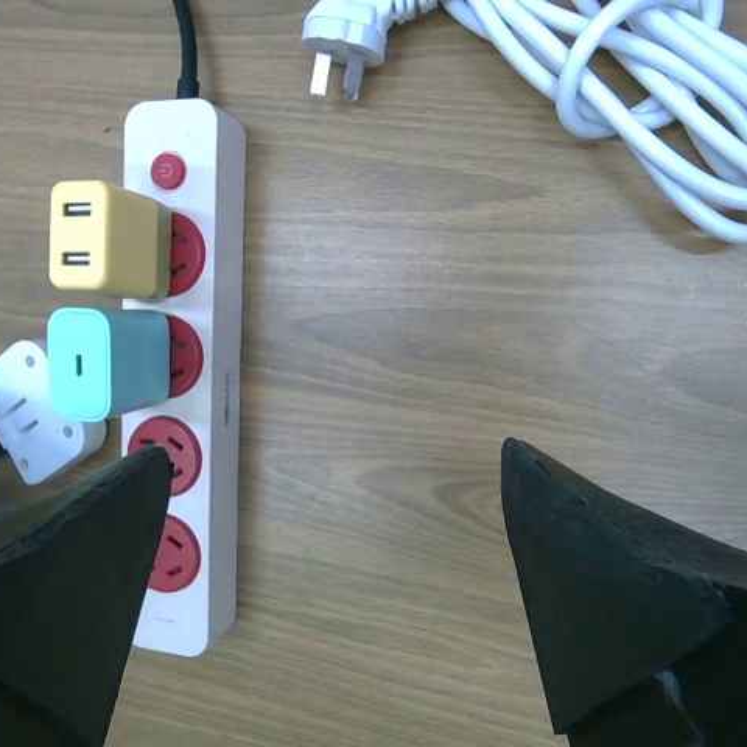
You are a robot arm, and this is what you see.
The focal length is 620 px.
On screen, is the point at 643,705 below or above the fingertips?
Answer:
In the photo, the point at 643,705 is below the fingertips.
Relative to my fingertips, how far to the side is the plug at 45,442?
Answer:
About 5.8 in to the left.
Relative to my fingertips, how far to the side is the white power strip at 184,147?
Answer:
About 2.6 in to the left.
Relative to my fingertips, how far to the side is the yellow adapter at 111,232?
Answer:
About 3.3 in to the left.
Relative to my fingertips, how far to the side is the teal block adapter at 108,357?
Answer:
About 3.3 in to the left.
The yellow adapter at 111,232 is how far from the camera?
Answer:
Its depth is about 8.8 in.
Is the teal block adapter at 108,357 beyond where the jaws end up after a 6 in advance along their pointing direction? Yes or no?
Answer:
no
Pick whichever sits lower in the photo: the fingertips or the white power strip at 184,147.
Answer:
The fingertips are lower in the photo.
